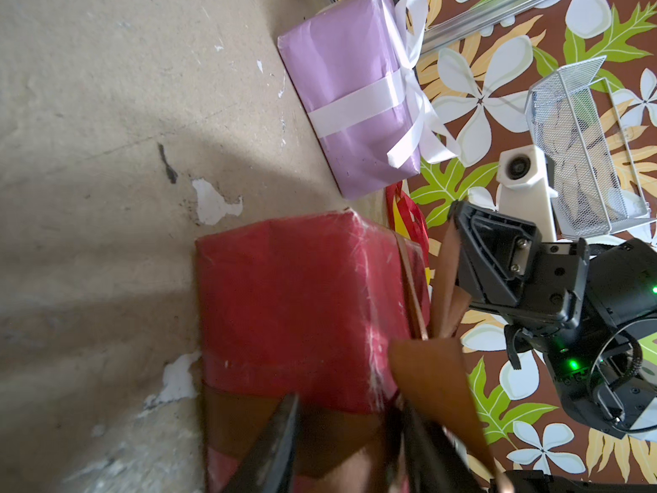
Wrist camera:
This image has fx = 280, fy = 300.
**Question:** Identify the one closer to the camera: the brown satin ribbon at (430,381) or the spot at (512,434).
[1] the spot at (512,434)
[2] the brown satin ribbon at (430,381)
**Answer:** [2] the brown satin ribbon at (430,381)

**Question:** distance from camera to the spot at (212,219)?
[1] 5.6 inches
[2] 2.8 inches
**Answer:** [1] 5.6 inches

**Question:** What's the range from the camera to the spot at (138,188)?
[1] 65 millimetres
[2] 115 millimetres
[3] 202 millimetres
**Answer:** [2] 115 millimetres

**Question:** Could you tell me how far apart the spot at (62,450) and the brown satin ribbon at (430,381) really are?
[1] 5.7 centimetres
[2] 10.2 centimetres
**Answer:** [2] 10.2 centimetres

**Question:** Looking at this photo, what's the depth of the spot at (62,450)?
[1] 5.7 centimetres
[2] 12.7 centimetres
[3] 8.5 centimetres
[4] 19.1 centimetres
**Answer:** [3] 8.5 centimetres

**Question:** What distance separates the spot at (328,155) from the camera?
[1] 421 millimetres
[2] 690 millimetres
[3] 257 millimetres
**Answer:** [3] 257 millimetres

